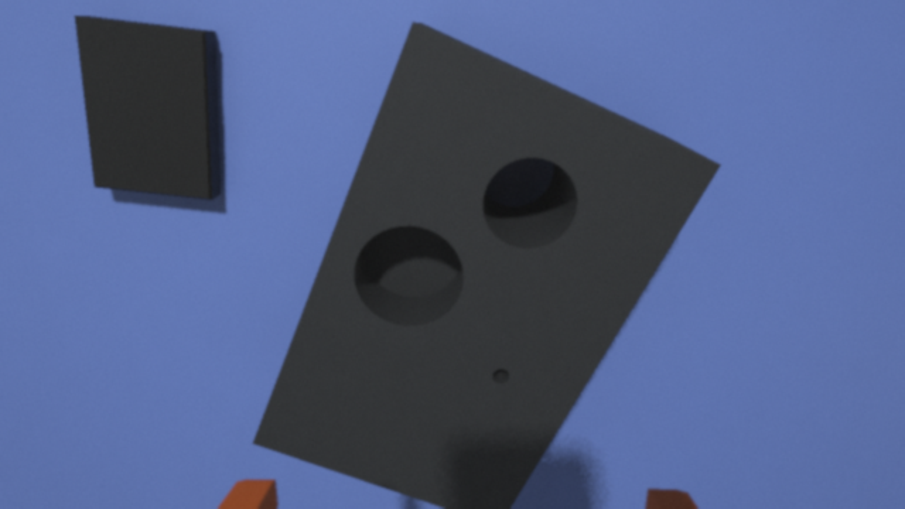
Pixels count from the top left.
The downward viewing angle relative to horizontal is 68 degrees.
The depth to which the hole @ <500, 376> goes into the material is 0.2 in.
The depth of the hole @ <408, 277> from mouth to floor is 0.8 in.
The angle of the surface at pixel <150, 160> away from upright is 90 degrees.
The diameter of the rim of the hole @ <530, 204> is 1.0 in.
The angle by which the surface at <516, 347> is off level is 0 degrees.
